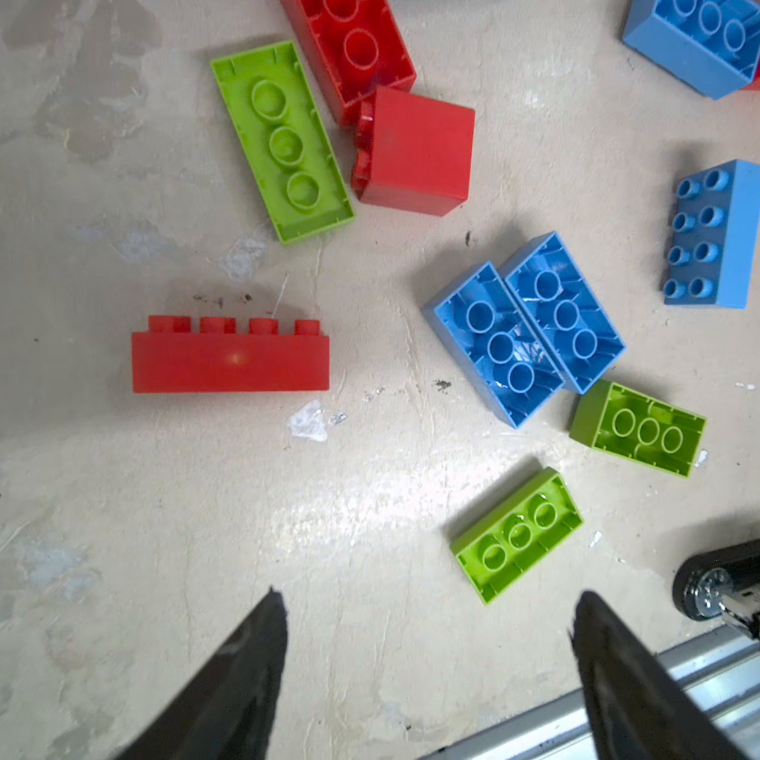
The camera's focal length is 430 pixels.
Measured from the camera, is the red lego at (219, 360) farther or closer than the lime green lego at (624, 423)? closer
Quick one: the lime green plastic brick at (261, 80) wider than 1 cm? yes
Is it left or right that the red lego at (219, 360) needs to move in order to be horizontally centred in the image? right
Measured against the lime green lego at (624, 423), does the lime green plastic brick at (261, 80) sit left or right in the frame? left
